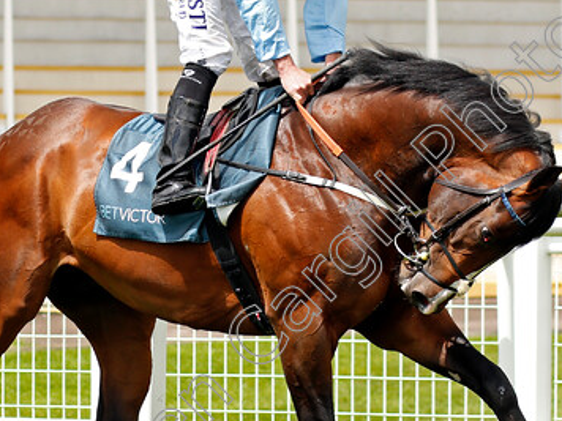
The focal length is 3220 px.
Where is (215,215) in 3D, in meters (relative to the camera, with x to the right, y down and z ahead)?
(-0.17, 0.01, 8.34)

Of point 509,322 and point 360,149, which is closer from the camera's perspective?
point 360,149

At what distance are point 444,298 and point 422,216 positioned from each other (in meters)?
0.34

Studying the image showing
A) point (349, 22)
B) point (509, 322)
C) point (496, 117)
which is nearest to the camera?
point (496, 117)

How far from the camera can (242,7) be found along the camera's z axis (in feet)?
26.7

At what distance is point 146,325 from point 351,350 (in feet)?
4.94

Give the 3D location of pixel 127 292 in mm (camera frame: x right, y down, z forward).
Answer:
(-421, 225, 8812)

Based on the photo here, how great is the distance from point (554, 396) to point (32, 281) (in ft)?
7.22

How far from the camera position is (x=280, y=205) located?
26.7 ft

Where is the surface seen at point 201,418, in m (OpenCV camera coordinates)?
(-0.27, 0.70, 10.83)

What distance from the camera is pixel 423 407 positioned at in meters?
13.7

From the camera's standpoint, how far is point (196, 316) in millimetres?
8697

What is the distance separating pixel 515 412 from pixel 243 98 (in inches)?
44.7

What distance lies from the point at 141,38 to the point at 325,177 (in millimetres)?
20313

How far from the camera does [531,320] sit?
1053 centimetres

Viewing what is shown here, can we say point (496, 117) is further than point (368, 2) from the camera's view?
No

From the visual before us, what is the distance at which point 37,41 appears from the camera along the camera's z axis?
2863cm

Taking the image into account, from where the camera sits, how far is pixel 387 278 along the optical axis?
8.06m

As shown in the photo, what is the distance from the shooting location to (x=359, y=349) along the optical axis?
11751mm

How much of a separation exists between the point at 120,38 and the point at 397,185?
20706 millimetres

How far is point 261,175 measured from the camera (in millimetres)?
8203

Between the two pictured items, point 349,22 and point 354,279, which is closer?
point 354,279

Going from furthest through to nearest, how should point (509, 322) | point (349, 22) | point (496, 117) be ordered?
point (349, 22) > point (509, 322) > point (496, 117)
